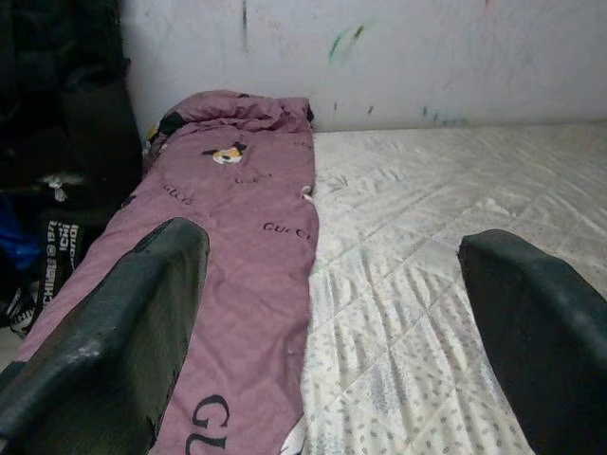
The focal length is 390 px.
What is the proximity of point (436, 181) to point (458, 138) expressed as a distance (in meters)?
0.340

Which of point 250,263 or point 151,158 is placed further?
point 151,158

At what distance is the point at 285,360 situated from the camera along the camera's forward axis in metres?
0.490

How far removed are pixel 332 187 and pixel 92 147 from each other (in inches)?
25.78

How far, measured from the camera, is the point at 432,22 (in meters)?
1.182

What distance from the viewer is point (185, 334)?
86 mm

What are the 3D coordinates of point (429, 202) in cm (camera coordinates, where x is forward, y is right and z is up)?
(88.5, 28.8, 4.8)

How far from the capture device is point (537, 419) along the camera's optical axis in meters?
0.072

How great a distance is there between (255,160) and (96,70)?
43.1 centimetres

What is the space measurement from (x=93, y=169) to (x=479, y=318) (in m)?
1.144

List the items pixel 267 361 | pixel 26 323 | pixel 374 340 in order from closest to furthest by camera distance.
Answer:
pixel 267 361 < pixel 374 340 < pixel 26 323

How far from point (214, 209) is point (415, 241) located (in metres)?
0.425

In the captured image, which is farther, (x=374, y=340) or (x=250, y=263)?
(x=250, y=263)

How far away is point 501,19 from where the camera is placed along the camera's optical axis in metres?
1.183

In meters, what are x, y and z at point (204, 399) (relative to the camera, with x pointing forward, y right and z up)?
(0.452, -0.116, -0.207)

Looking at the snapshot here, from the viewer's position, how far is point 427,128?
1.321m

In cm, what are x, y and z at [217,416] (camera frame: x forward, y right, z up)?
(43.2, -9.6, -21.7)

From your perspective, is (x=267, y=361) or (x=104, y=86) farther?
(x=104, y=86)

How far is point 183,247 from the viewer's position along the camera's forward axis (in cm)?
8.2

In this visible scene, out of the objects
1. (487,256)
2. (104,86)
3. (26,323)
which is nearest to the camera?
(487,256)

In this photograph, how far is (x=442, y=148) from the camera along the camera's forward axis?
1160mm

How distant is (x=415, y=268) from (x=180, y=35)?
3.286ft

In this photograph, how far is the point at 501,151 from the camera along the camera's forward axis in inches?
44.60
